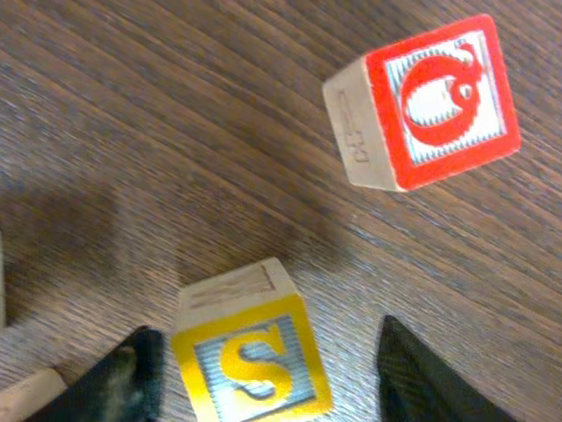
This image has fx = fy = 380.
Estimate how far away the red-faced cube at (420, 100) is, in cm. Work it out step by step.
Real span: about 3.0 cm
Edge pixels: (401, 42), (447, 177)
Span in the image = sqrt((447 - 401)^2 + (177 - 42)^2) = 143 px
Distance from the camera = focal length * real span / span in the image = 380 * 3.0 / 143 = 8.0 cm
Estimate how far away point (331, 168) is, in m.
0.114
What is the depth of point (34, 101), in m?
0.104
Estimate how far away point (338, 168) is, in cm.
11.5
